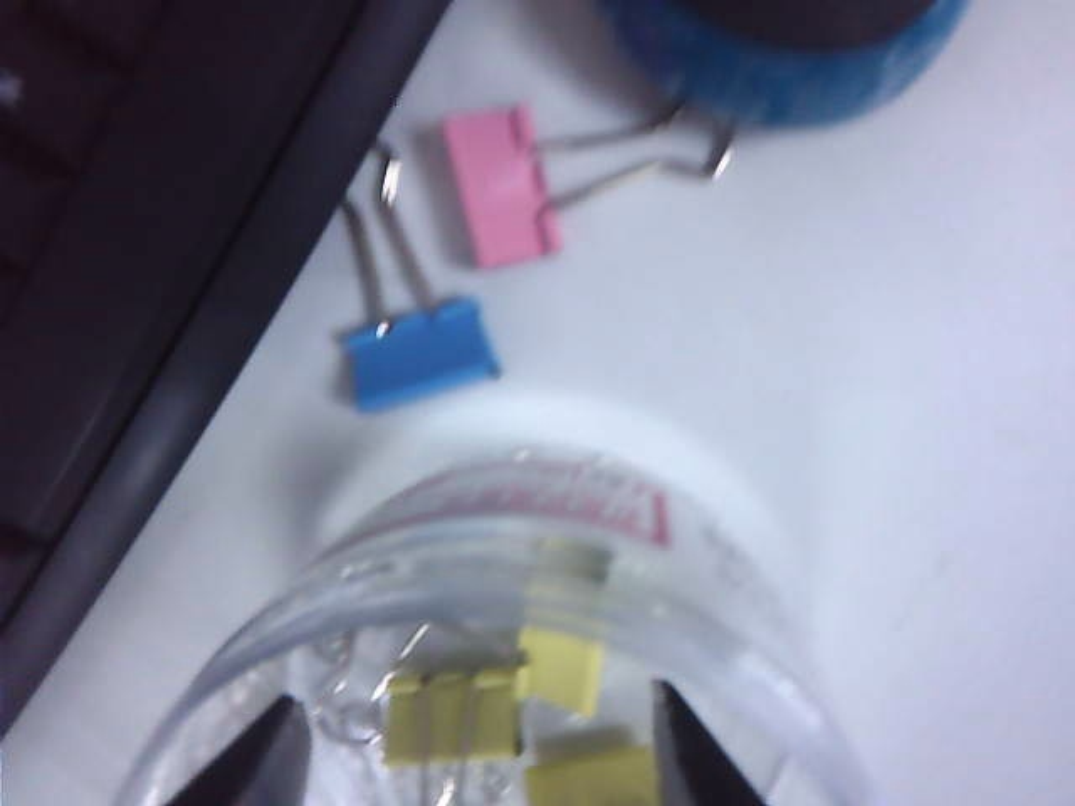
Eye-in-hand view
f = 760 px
Could you tell me how long the yellow clip at 445,717 is in the real world? Answer in millimeters. Answer in JSON.
=> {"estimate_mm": 25}
Is the yellow clip at 445,717 more than 30 millimeters wide, edge to edge? Answer in JSON.
=> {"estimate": false}
how far the pink clip at 513,225 from the yellow clip at 445,717
Answer in millimeters. Answer in JSON.
=> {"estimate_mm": 90}
Estimate the pink clip at 513,225's real width, not how big it looks in the image. Answer in millimeters. Answer in JSON.
=> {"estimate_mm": 15}
